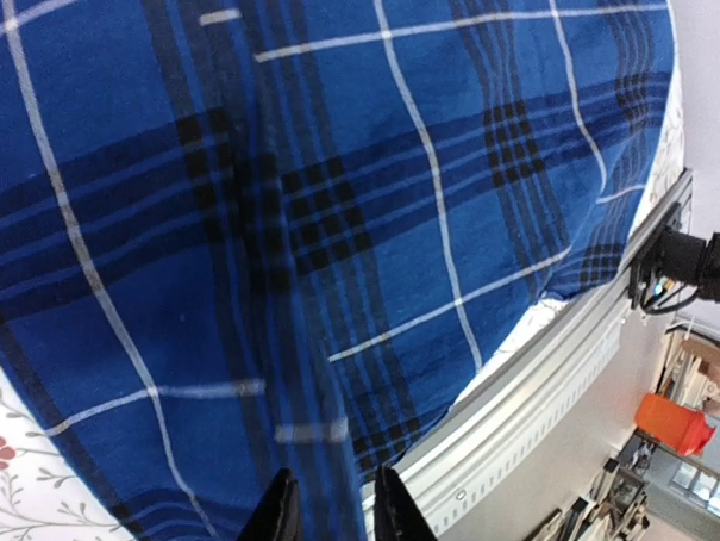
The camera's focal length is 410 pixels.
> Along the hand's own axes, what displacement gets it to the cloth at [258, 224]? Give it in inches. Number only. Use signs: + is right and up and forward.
[-1.0, 1.8, 2.6]
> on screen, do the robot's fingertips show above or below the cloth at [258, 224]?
below
